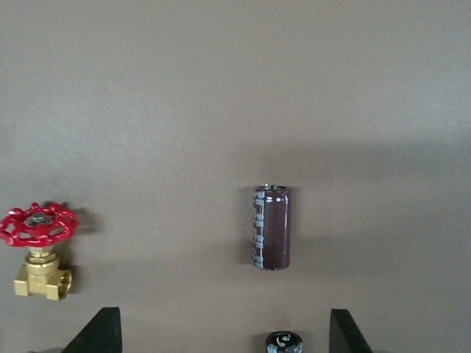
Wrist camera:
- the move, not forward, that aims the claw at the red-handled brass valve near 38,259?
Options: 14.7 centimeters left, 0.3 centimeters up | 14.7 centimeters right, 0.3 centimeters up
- 14.7 centimeters left, 0.3 centimeters up
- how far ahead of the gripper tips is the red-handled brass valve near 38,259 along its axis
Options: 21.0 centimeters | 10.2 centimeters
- 10.2 centimeters
